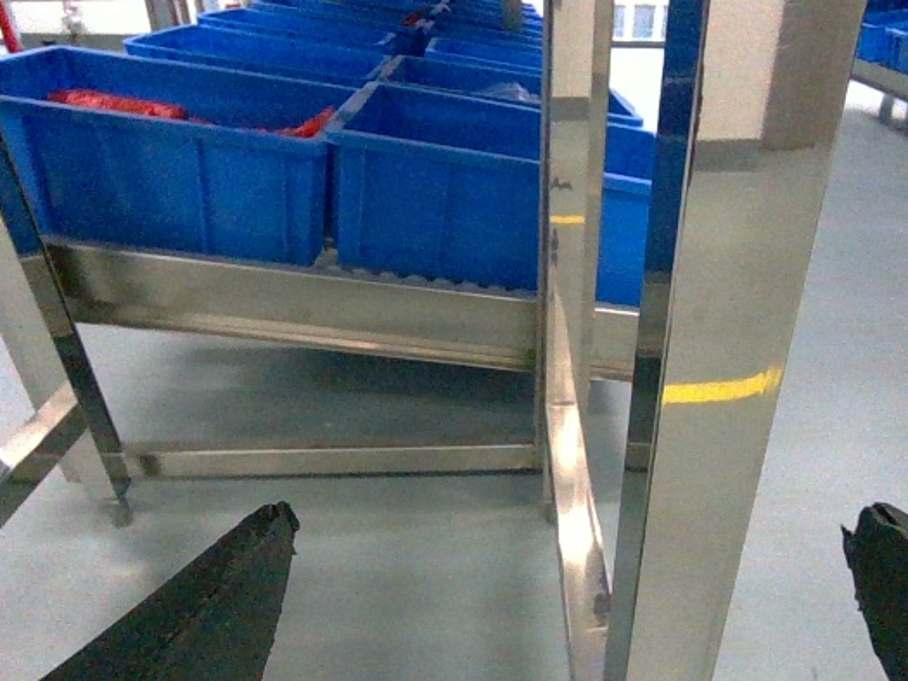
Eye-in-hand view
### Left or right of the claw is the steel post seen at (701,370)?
Right.

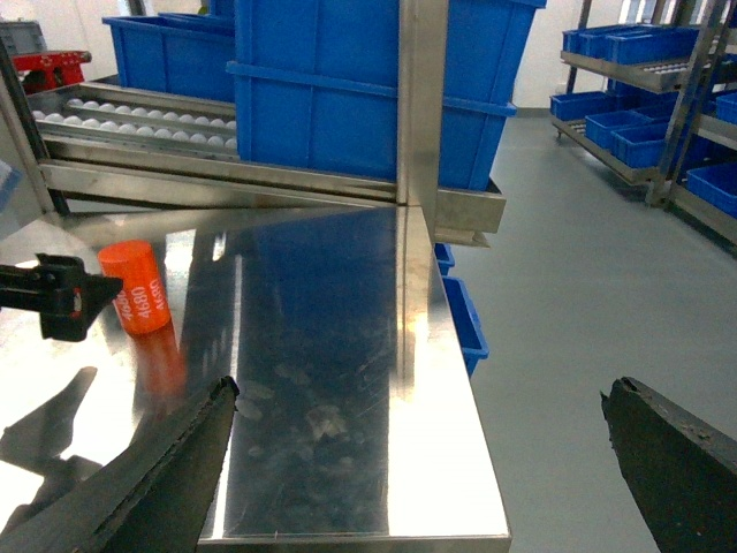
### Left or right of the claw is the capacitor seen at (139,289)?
Left.

